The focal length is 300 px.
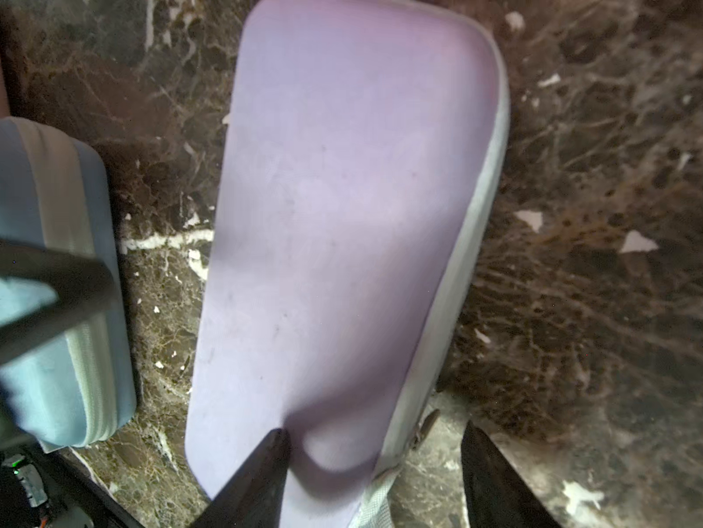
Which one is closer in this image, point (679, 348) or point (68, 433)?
point (679, 348)

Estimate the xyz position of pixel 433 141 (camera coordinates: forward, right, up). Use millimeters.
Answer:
(69, 20, 27)

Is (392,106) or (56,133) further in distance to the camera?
(56,133)

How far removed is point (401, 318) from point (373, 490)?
4.9 centimetres

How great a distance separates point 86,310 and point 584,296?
0.16 meters

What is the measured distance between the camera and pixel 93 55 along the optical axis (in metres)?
0.18

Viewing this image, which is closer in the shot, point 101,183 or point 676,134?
point 676,134

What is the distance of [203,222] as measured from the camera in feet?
0.52

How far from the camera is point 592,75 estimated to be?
3.14 inches

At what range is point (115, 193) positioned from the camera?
0.621 feet

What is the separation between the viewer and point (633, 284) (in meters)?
0.08

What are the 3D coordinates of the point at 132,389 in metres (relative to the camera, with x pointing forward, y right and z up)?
(0.203, -0.142, -0.077)

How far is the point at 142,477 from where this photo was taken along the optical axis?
8.78 inches

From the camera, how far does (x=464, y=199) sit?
68 millimetres

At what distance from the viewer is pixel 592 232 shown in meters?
0.08

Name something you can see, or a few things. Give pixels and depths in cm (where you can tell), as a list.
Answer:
- lilac sleeve (344, 218): 8.2 cm
- blue sleeve (2, 189)

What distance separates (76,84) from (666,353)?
30.4cm

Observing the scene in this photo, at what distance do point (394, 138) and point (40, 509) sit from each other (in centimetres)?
41.8
